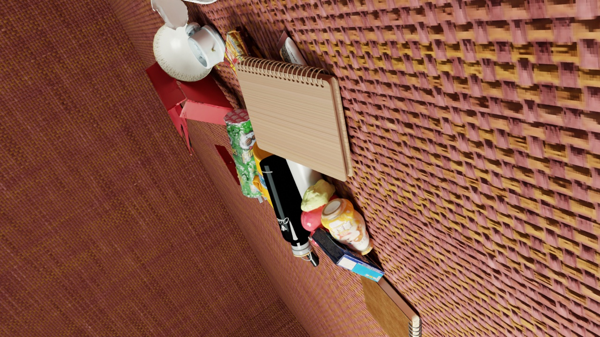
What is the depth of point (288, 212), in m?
0.832
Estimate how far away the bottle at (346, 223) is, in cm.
75.4
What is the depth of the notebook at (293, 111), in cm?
65.6
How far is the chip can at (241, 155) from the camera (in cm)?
105.8
